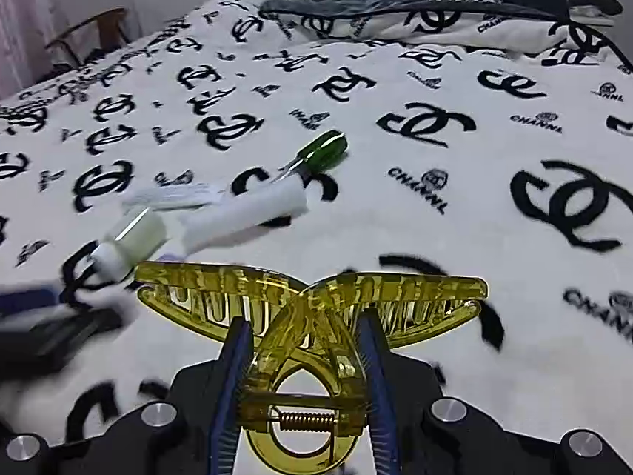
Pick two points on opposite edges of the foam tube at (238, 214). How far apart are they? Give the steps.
Real span ≈ 11.5 cm
Endpoints: (182, 236), (304, 189)
Apparent span = sqrt((304 - 182)^2 + (236 - 189)^2) = 131 px
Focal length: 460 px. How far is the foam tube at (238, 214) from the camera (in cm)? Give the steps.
Depth = focal length * real span / apparent span = 460 * 11.5 / 131 = 40.4 cm
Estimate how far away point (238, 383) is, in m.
0.100
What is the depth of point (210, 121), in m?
0.623
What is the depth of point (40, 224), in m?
0.490
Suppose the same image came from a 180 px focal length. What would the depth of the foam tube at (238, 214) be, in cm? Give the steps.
Depth = focal length * real span / apparent span = 180 * 11.5 / 131 = 15.8 cm
